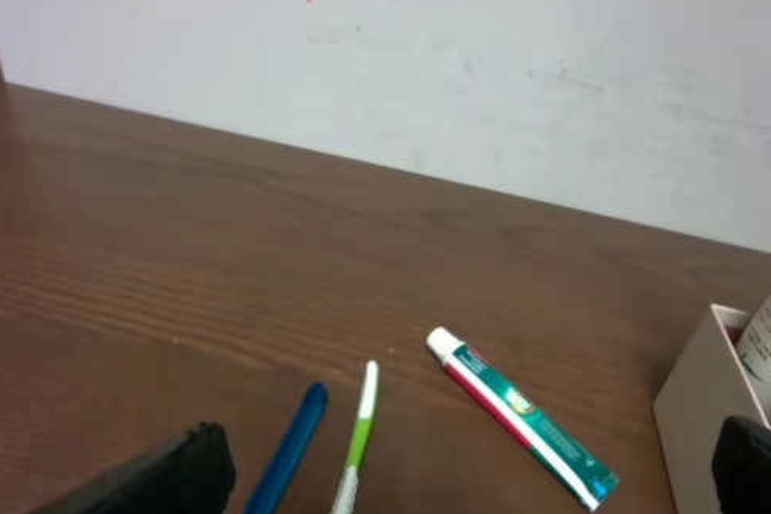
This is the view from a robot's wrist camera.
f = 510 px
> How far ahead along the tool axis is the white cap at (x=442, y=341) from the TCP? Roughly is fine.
8 in.
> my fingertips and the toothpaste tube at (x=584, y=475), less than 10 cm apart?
No.
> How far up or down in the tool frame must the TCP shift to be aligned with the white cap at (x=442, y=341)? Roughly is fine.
5 in down.
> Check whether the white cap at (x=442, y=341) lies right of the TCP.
No.
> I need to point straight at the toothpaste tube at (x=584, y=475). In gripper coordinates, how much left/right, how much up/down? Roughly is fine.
3 in to the right, 6 in down.
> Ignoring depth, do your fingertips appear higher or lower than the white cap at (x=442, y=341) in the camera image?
Lower.
